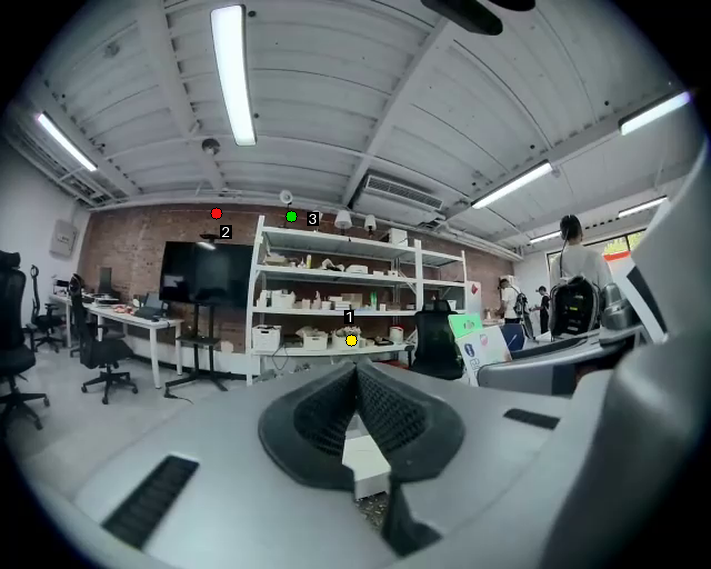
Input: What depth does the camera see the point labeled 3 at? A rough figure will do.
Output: 233 cm.
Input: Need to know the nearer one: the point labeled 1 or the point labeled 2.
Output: The point labeled 1.
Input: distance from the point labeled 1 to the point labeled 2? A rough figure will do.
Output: 262 cm.
